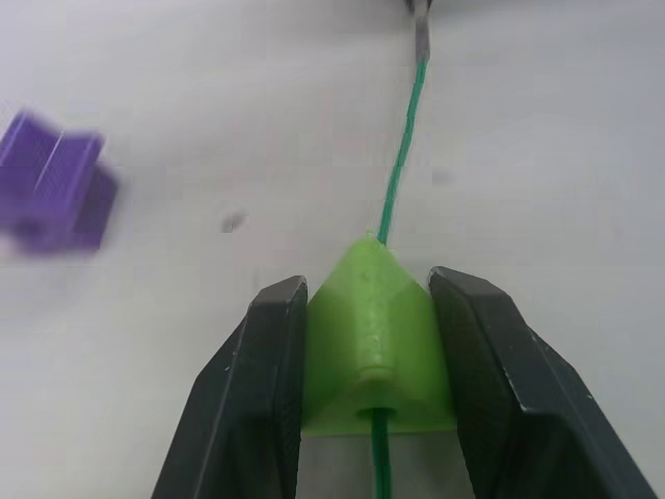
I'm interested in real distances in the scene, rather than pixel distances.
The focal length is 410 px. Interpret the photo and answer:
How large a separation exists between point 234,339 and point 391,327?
0.028 m

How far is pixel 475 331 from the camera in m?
0.066

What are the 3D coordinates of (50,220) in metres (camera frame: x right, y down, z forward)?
(-0.077, -0.007, 0.111)

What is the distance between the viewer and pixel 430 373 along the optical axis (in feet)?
0.246

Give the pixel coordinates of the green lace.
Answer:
(395, 176)

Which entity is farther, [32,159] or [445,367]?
[32,159]

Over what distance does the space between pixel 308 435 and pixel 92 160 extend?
0.100 m

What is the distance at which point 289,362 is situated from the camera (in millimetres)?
65

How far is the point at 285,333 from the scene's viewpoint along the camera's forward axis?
6.8cm

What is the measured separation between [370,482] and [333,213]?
66mm

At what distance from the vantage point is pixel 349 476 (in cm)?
8.3

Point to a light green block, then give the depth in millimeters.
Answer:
(380,343), 72 millimeters

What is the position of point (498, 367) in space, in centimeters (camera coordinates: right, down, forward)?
(2.5, 1.8, 6.0)

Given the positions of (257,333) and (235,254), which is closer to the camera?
(257,333)

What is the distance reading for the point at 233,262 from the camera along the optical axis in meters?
0.114

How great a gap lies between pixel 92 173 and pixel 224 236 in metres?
0.047

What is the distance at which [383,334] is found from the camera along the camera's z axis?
0.241ft

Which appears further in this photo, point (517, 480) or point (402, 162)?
point (402, 162)

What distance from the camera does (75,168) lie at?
115 millimetres
